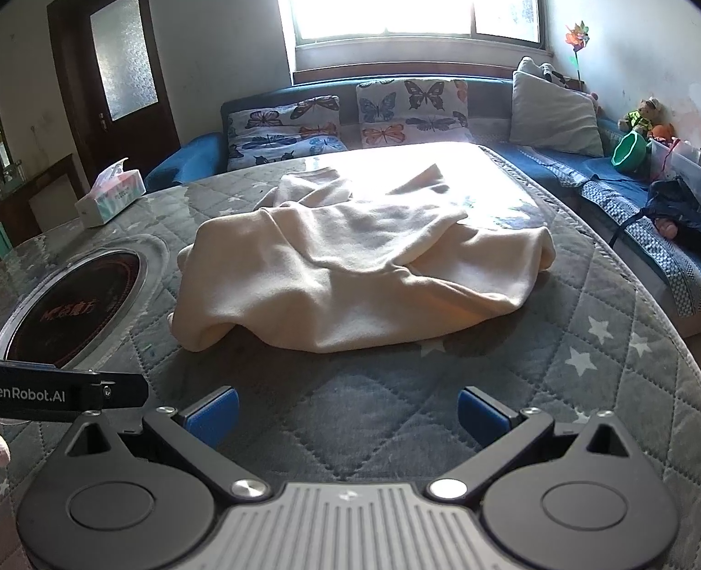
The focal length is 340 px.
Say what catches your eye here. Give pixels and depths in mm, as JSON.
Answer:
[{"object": "cloth", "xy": [361, 274], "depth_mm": 228}, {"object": "table", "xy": [622, 356], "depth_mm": 174}]

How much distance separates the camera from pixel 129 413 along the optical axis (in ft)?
0.583

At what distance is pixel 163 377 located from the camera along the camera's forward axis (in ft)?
0.681

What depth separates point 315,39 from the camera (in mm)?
2090

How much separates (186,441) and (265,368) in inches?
5.52

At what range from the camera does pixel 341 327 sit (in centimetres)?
21.8

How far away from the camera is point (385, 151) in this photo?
1.767 feet

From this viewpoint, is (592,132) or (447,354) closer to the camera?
(447,354)

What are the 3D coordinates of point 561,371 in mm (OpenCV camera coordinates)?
(130, 51, 176)

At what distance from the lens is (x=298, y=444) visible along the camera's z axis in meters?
0.163

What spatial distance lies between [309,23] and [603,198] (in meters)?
2.304

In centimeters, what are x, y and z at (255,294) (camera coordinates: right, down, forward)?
(-6.1, 0.5, 21.3)

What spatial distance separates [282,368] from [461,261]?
16.8 centimetres

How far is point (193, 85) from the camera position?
1.622 meters

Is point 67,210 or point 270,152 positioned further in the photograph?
point 67,210

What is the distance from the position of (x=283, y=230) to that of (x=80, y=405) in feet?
0.618

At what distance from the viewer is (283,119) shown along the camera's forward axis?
1603 mm

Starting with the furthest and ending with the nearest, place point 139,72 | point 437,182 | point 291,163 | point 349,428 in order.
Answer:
point 139,72, point 291,163, point 437,182, point 349,428
